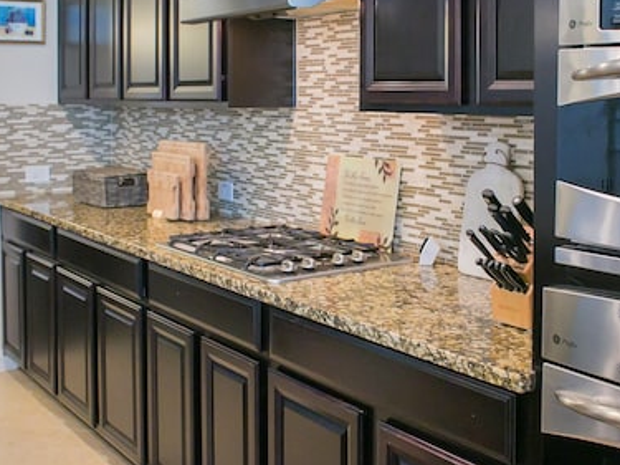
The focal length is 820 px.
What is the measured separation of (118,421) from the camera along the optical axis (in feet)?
10.6

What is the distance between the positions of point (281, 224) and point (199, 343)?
0.81 meters

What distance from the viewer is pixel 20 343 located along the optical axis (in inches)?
169

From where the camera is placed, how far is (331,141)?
3015 mm

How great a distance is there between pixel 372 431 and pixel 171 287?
3.47 ft

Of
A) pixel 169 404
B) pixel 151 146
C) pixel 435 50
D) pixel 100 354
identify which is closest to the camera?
pixel 435 50

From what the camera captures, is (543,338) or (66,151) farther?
(66,151)

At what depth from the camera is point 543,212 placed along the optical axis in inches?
54.3

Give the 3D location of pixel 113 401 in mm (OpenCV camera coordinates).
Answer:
(-752, 645, 3266)

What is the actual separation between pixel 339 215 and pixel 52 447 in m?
1.61

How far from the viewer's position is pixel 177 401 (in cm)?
277

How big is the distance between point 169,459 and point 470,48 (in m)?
1.75

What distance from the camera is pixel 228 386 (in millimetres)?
2469

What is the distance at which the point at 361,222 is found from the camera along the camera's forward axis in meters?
2.84

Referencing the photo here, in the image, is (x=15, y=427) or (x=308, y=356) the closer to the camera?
(x=308, y=356)

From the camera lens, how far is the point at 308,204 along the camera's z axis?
10.5 feet

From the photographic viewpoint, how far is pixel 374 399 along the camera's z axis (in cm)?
190

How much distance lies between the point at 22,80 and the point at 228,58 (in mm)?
1900

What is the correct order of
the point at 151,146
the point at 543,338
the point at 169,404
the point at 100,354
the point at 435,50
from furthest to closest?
the point at 151,146, the point at 100,354, the point at 169,404, the point at 435,50, the point at 543,338

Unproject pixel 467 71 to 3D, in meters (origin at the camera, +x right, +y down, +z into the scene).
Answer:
(0.38, -0.39, 1.97)

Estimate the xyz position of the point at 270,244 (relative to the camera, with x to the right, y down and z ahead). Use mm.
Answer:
(-133, 38, 2811)

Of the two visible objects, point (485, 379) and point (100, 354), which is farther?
point (100, 354)

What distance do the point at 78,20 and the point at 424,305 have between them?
119 inches
